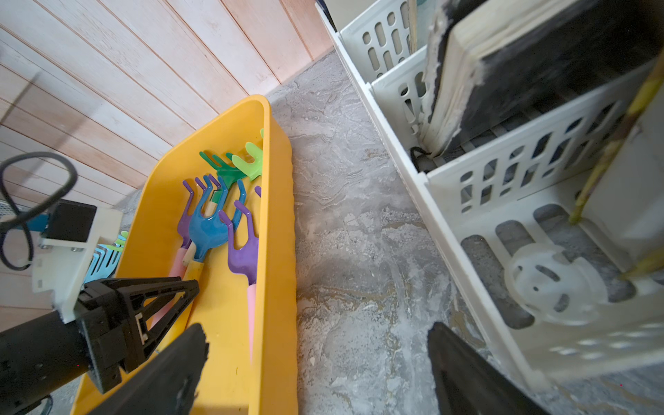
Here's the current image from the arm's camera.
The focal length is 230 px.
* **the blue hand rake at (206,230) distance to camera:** 0.32m.
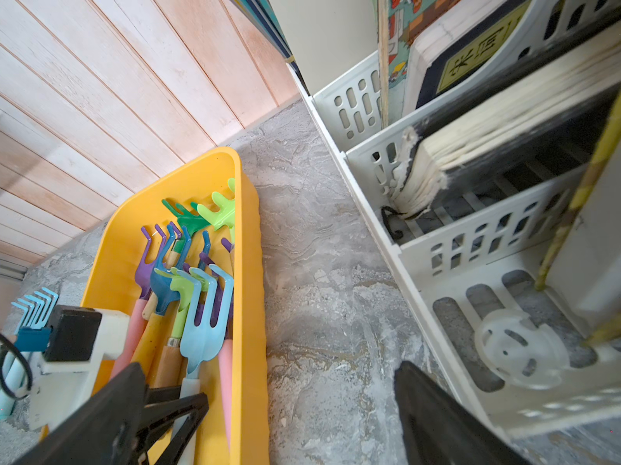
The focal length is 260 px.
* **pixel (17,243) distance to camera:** 0.55m.
